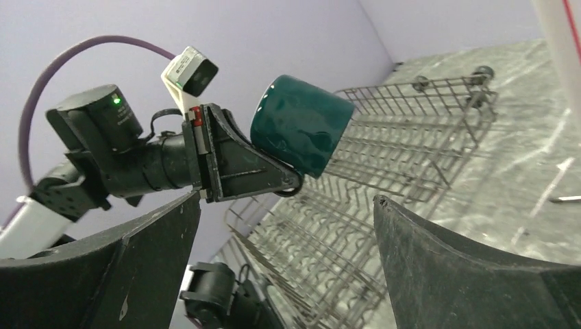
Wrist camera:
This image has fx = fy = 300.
measured depth of the rack at pixel x=397, y=164: 58.0 centimetres
estimated width of the dark green mug at pixel x=298, y=133: 8.2 centimetres
